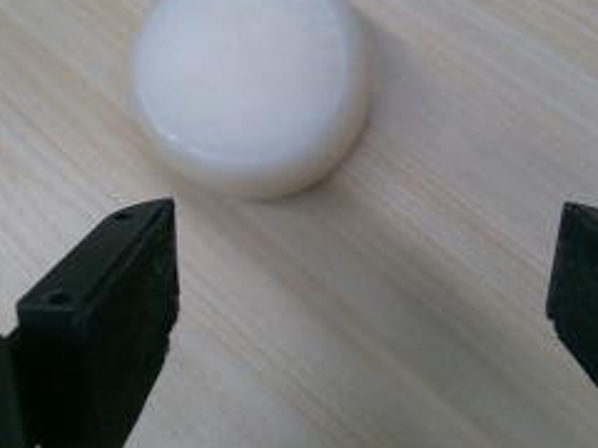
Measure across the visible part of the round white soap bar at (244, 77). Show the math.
Physical size ≈ 6.0 cm
Edges: (135, 77), (365, 77)
Size in pixels = 365 - 135 = 230 px
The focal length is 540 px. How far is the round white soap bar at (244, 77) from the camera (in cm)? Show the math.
Depth = focal length × physical size / size in pixels = 540 × 6.0 / 230 = 14.1 cm
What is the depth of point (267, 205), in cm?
16.9
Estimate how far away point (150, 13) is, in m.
0.145
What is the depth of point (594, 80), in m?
0.166
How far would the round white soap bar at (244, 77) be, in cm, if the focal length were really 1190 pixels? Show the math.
Depth = focal length × physical size / size in pixels = 1190 × 6.0 / 230 = 31.0 cm
